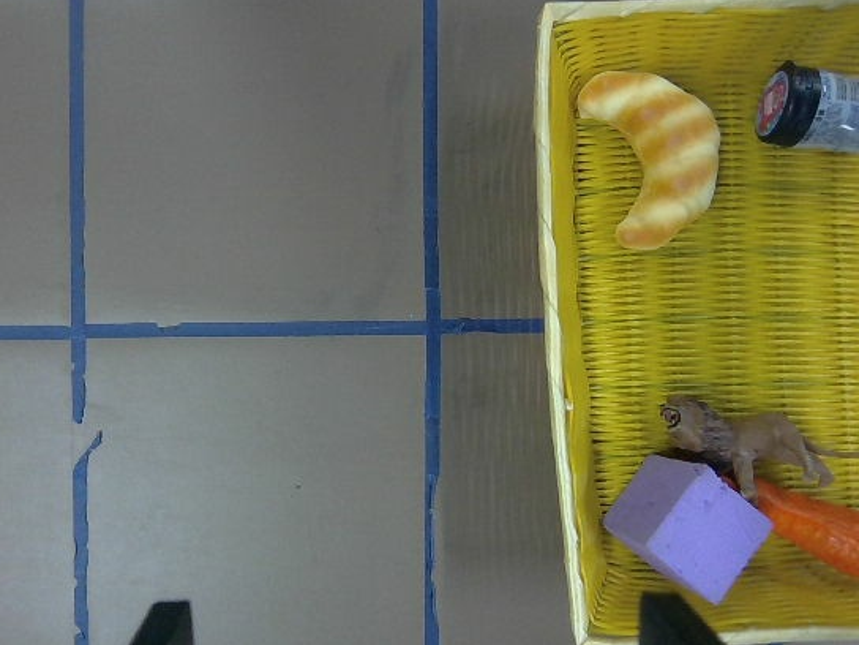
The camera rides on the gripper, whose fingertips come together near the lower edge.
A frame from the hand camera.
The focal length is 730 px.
The horizontal and vertical correction to target the small bottle at (807, 109) is 257mm to the right and 172mm up.
The forward distance from the fingertips along the gripper's pointing direction to the small bottle at (807, 109) is 301mm.
